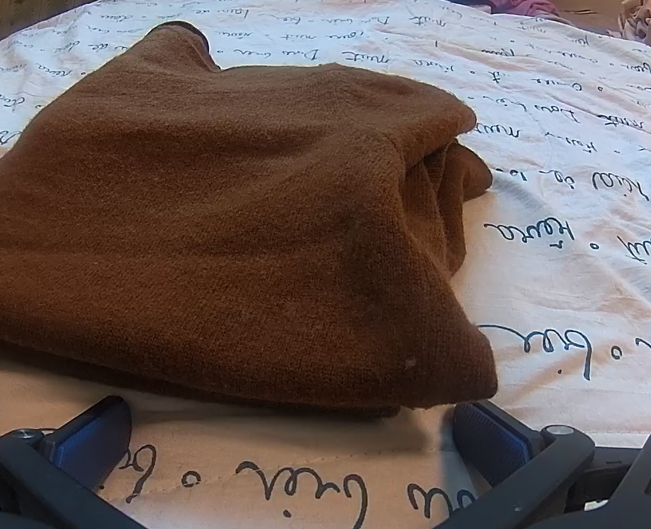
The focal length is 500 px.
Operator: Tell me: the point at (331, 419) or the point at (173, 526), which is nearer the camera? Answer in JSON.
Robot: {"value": "point at (173, 526)"}
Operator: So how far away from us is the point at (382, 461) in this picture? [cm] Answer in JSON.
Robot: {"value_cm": 12.7}
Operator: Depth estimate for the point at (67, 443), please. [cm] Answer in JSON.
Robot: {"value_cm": 8.4}
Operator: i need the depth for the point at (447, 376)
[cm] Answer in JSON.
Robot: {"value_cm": 11.2}
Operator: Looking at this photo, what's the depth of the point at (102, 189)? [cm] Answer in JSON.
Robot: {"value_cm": 18.0}
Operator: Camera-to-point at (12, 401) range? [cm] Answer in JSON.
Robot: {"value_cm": 13.4}
